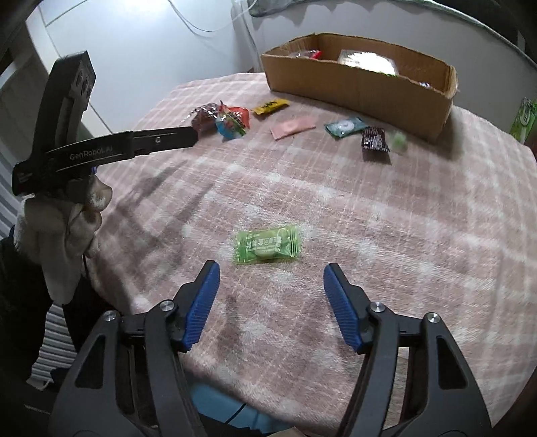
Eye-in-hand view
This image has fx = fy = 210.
- If the thin green packet at (277, 243) and the pink packet at (291, 126) swapped places, would the thin green packet at (277, 243) end up closer to the camera than it is now?
- No
- With only the camera's flash as light, would the pink packet at (291, 126) receive more flash light than the thin green packet at (277, 243)?
- No
